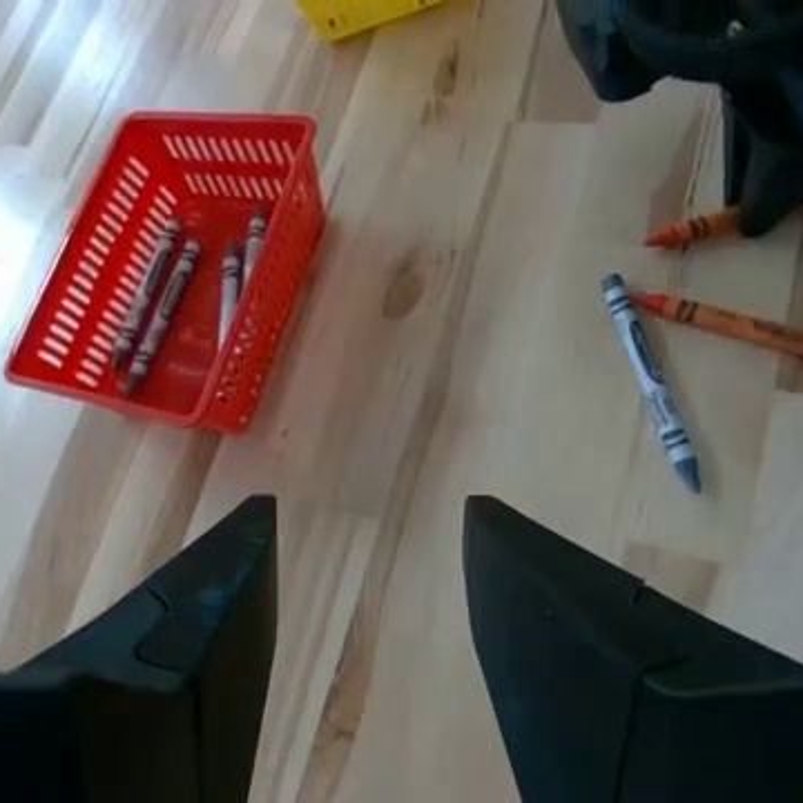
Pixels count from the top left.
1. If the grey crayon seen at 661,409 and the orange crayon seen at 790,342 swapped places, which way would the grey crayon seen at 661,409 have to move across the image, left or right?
right
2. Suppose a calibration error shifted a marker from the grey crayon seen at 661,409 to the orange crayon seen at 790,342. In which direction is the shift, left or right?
right
